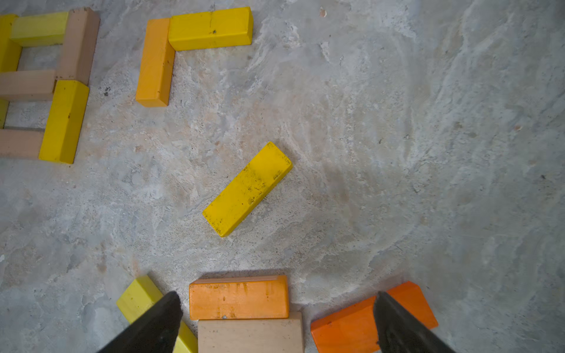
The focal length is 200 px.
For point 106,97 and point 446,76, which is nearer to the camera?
point 446,76

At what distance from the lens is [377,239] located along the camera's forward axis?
0.567 ft

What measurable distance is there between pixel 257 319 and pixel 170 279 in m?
0.10

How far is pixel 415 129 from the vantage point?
180 millimetres

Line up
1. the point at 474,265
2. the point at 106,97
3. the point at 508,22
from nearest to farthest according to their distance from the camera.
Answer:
the point at 474,265 → the point at 508,22 → the point at 106,97

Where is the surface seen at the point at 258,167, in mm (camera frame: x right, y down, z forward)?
(-15, -17, 183)

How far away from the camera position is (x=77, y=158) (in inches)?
9.29

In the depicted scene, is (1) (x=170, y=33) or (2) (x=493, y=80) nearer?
(2) (x=493, y=80)

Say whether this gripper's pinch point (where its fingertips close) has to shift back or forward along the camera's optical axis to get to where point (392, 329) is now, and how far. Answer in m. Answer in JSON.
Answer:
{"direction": "back", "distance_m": 0.017}

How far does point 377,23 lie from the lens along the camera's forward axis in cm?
20.1

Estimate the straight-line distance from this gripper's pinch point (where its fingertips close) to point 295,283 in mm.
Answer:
92

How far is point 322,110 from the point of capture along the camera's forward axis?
7.73 inches

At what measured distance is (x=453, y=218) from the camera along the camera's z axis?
16.6 centimetres

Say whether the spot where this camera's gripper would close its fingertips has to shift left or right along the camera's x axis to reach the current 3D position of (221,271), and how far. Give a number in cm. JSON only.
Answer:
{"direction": "left", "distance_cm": 5.1}

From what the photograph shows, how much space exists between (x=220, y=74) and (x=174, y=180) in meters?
0.12

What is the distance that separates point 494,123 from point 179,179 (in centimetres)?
29.8

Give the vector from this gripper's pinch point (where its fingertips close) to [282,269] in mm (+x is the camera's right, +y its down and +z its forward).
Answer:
(8, 20, 88)

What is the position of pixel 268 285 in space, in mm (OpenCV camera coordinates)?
(-5, 78, 170)

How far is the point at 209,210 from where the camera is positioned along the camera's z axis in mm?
186

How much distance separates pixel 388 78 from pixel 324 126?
7.5cm

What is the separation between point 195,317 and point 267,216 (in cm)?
10.5

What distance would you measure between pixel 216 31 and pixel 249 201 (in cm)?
17.3

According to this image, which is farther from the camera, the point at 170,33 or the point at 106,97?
the point at 106,97

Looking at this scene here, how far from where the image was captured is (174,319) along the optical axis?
0.288 feet

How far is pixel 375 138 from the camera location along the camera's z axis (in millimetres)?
184

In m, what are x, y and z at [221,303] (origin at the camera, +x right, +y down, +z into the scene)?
(-0.046, 0.095, 0.175)

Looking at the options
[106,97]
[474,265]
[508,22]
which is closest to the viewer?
[474,265]
